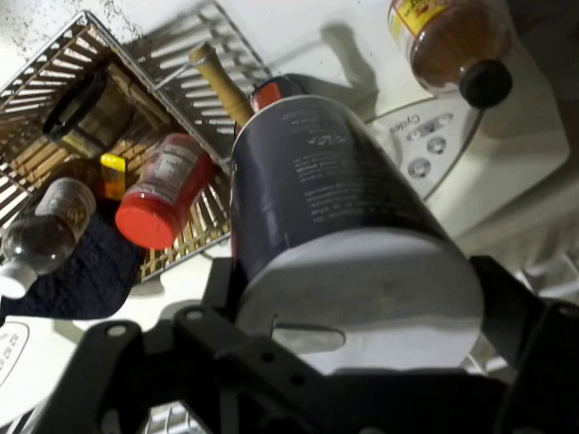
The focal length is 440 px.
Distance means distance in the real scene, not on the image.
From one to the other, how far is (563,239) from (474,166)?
0.314 m

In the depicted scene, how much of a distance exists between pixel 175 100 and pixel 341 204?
40.7 centimetres

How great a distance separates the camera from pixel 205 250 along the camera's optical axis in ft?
1.798

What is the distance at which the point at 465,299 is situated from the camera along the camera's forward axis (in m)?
0.139

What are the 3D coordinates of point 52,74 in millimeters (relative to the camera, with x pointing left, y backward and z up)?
(235, -429, 141)

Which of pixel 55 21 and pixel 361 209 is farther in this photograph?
pixel 55 21

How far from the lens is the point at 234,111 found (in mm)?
367

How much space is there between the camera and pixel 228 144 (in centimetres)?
52.5

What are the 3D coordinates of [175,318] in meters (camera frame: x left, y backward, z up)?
(0.029, -0.112, -0.026)

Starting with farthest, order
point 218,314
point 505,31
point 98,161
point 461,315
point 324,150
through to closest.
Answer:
point 98,161, point 505,31, point 324,150, point 461,315, point 218,314

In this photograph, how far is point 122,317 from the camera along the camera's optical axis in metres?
0.651

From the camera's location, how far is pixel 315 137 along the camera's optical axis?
18.4 cm

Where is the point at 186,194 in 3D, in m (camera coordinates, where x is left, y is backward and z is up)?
(0.109, -0.462, 0.024)

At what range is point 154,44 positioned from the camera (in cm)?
45.6

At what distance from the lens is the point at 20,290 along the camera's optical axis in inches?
16.36

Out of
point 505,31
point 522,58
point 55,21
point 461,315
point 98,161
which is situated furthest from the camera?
point 98,161

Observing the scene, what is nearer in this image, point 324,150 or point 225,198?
point 324,150

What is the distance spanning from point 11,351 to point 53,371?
0.247ft

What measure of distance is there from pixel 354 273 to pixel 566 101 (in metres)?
0.841

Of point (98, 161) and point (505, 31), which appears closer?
point (505, 31)

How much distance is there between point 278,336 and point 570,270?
0.665 ft

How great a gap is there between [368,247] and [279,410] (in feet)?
0.197

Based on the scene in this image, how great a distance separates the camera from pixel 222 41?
1.495ft
